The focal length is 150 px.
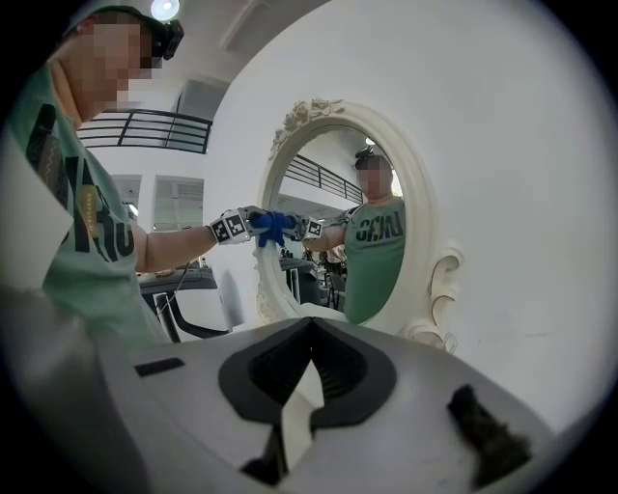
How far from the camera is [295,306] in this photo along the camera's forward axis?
47.2cm

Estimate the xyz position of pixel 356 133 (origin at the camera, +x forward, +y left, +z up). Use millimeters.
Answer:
(279, -102, 259)

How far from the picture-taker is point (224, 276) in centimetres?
108.5

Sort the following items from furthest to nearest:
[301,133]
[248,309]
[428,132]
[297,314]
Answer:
[248,309], [297,314], [301,133], [428,132]

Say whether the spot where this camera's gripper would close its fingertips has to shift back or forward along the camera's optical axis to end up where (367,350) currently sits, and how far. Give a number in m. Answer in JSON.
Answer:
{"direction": "back", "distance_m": 0.048}

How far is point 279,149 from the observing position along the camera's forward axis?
1.358 feet

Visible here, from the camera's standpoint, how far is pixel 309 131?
0.36 metres

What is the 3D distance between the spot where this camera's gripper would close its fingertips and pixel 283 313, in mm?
403

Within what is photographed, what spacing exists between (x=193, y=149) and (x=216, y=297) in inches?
110.20

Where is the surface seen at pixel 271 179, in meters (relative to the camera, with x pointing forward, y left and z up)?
(0.480, 0.144, 0.234)

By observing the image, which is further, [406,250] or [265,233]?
[265,233]

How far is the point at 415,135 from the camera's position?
177mm

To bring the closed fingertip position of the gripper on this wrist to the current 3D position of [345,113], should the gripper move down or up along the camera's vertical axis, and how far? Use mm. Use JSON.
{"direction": "up", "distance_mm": 346}

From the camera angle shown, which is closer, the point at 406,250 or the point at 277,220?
the point at 406,250

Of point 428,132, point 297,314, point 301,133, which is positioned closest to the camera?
point 428,132

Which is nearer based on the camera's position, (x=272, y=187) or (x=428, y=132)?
(x=428, y=132)

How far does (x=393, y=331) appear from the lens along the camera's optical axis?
8.69 inches

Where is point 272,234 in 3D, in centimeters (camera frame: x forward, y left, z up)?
(50.8, 14.1, 3.9)

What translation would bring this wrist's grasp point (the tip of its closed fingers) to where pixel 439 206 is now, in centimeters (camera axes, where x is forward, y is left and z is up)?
(6.3, -19.3, 11.0)

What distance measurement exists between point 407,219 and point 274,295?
0.46 metres

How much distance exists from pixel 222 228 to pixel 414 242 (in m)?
0.41

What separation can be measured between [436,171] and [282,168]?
448 millimetres

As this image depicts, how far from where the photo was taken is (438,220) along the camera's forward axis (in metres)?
0.17

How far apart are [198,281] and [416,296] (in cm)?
95.5

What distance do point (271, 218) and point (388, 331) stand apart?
45.4cm

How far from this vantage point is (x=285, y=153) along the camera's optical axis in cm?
42.9

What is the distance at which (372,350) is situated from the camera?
58 millimetres
